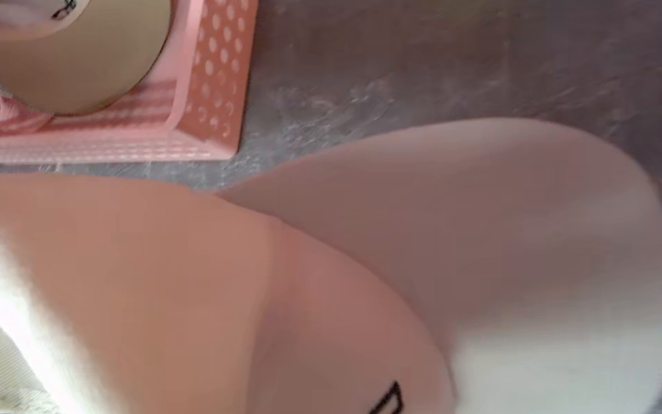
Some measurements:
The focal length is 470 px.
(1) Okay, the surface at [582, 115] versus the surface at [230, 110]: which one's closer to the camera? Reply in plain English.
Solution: That would be the surface at [582, 115].
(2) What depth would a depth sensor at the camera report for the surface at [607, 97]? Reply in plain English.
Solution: Maybe 265 mm.
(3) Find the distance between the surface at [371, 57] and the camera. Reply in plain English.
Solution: Somewhere near 317 mm.
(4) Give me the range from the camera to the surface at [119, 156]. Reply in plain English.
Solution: 360 mm, roughly.
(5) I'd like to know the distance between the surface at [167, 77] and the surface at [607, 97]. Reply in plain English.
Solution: They're about 300 mm apart.
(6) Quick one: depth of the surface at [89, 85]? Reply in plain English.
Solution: Around 371 mm.
